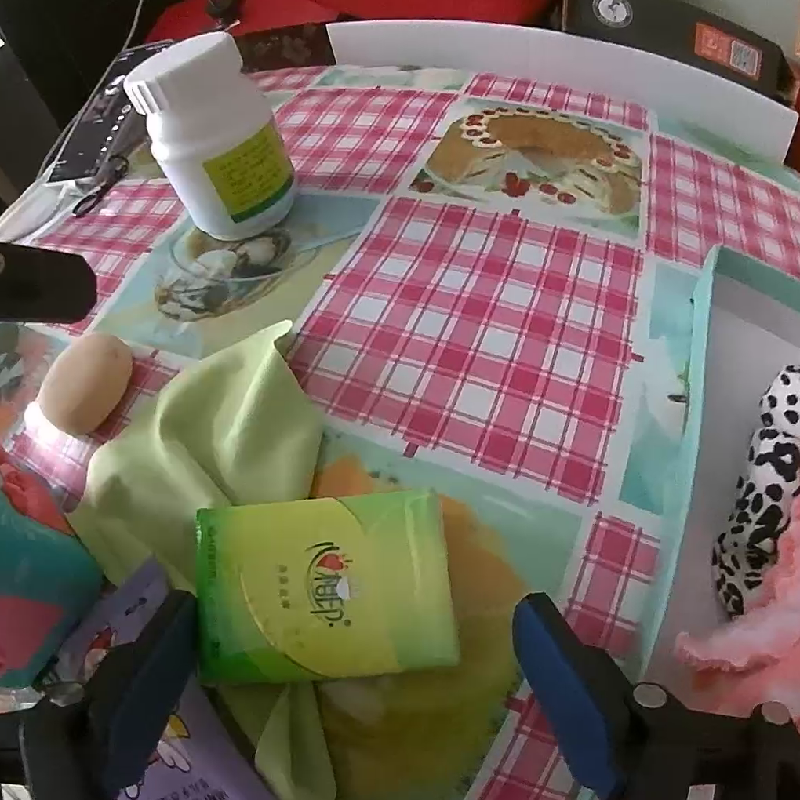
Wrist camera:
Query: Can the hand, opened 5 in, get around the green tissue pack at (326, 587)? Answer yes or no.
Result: yes
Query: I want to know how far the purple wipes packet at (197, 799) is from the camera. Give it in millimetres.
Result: 105 mm
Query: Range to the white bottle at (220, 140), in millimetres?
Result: 165 mm
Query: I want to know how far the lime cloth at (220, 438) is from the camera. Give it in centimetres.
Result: 16.4 cm
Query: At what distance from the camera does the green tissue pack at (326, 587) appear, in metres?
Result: 0.113 m
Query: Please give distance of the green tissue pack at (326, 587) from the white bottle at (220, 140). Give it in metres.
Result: 0.182 m
